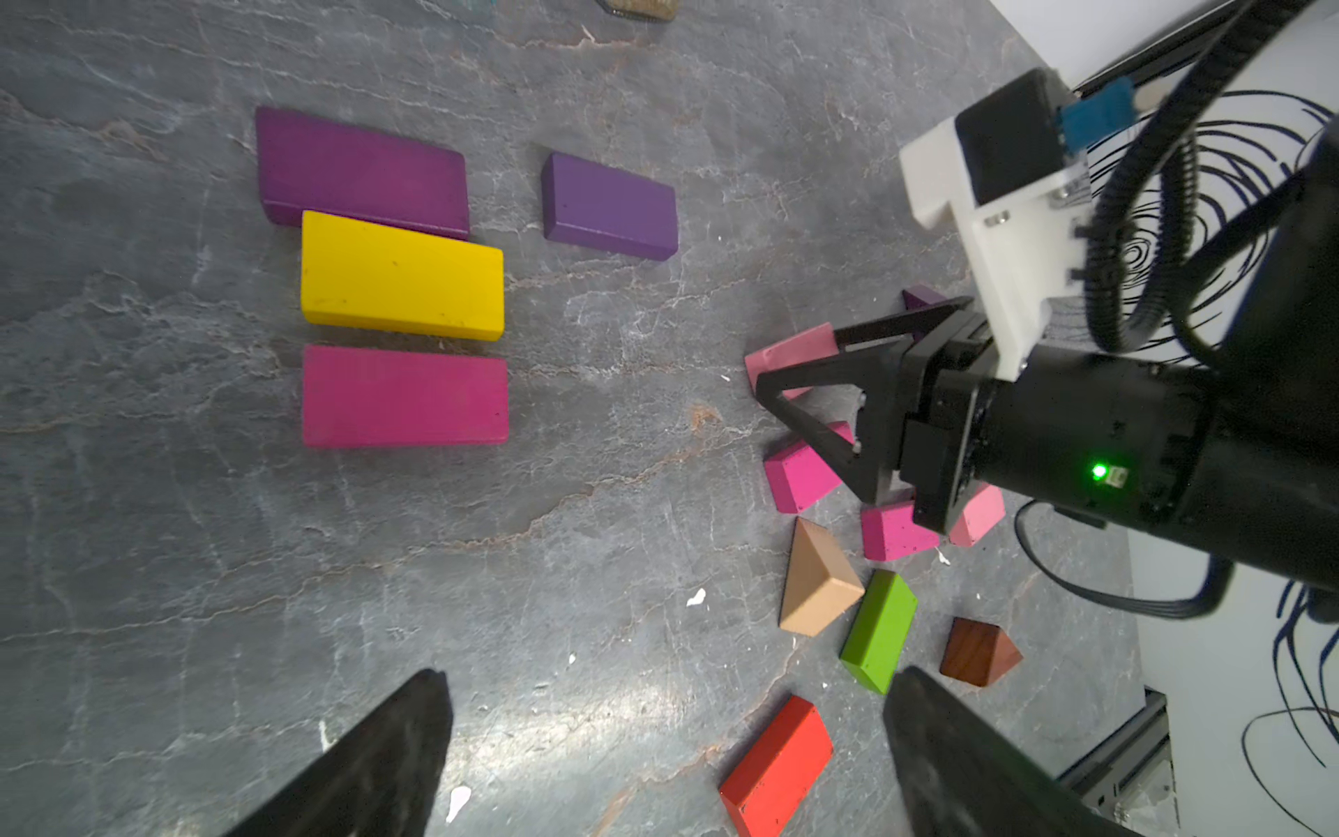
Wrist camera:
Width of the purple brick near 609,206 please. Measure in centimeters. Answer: Maybe 3.4 cm.
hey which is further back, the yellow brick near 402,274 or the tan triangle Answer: The tan triangle is farther.
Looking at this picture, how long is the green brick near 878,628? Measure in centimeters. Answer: It's 6.3 cm long.
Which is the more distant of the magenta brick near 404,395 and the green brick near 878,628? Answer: The green brick is deeper.
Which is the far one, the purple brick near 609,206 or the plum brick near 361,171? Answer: The more distant is the purple brick.
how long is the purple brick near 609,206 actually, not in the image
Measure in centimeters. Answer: 6.3 cm end to end.
